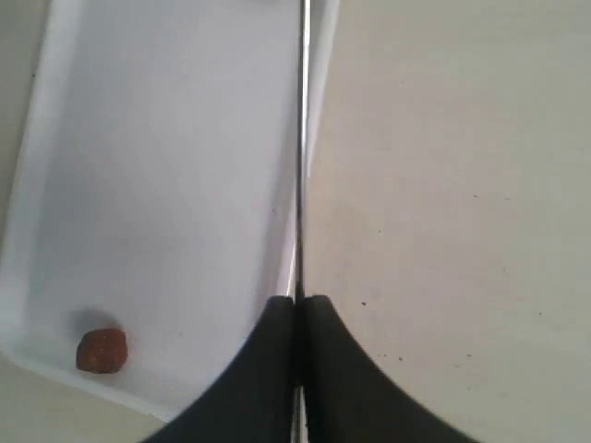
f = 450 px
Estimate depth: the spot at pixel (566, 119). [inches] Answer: 7 inches or so.
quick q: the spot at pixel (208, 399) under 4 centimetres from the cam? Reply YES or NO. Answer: NO.
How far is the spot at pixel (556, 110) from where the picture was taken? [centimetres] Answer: Approximately 18 centimetres.
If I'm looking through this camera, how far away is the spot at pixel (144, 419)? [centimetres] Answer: 24 centimetres.
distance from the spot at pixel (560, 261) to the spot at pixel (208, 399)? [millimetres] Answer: That's roughly 155 millimetres.
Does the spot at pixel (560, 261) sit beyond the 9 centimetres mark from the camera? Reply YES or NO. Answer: YES.
